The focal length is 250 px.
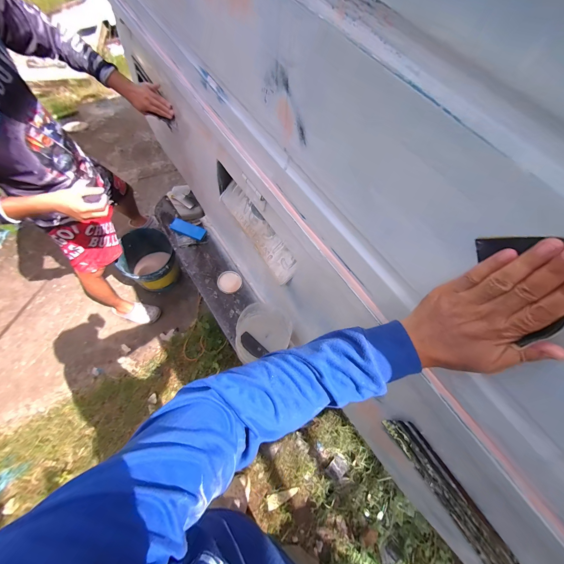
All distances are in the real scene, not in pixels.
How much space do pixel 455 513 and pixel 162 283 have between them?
153.1 cm

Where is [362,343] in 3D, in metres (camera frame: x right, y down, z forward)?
(0.096, 0.073, 0.305)

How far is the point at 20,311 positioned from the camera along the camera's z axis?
5.087 ft

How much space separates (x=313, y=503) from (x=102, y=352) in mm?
1375

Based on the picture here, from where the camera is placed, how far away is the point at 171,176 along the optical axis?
6.958 ft

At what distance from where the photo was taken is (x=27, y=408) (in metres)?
1.347

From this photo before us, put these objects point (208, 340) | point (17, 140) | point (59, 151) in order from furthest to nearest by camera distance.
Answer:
point (208, 340) > point (59, 151) > point (17, 140)

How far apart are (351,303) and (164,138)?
1.098 meters

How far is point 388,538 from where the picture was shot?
111.1 cm

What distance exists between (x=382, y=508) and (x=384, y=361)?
4.298 feet

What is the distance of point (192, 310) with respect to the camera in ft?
5.576

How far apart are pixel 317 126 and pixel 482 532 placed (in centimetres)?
80.4

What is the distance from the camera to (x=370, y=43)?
0.255m

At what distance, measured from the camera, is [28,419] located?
4.310 ft

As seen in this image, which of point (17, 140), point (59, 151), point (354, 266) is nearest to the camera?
point (354, 266)

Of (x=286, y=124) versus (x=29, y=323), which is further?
(x=29, y=323)

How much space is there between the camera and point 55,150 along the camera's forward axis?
82.1cm

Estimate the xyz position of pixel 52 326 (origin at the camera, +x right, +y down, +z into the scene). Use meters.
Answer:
(-1.374, 0.266, 1.512)

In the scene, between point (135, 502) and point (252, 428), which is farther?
point (252, 428)

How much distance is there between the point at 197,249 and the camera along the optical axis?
106.3 cm

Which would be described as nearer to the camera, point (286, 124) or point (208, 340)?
point (286, 124)

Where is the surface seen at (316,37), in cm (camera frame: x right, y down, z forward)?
(4.0, -28.3, 29.5)

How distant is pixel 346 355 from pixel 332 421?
1.252 meters
